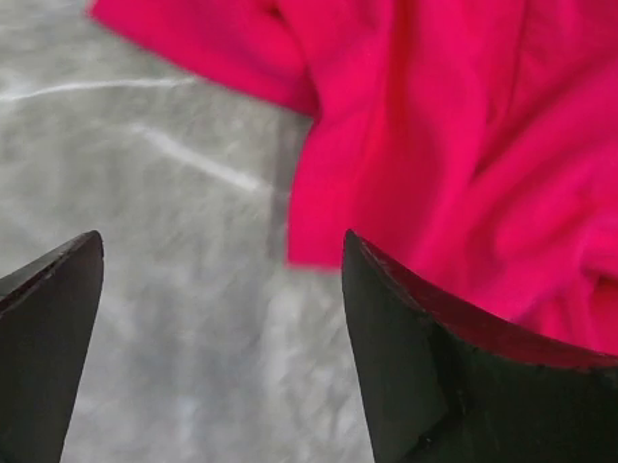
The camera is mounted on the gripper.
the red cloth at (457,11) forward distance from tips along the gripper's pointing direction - 9.8 cm
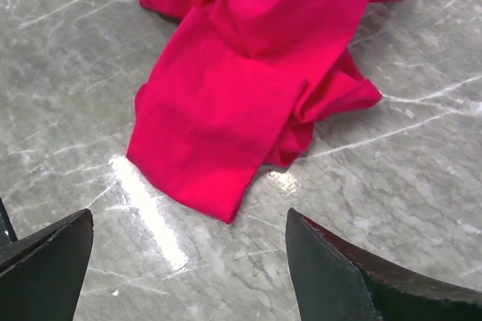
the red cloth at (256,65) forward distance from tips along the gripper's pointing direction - 18.9 cm
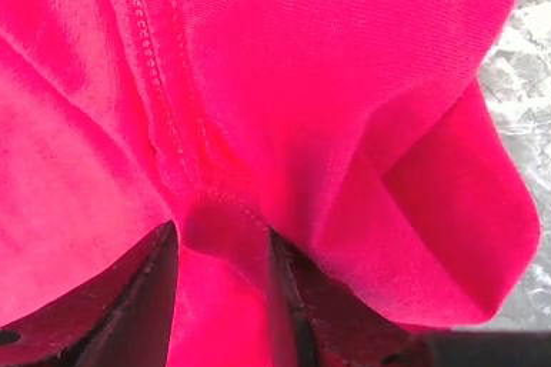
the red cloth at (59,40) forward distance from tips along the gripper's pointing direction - 3.1 cm
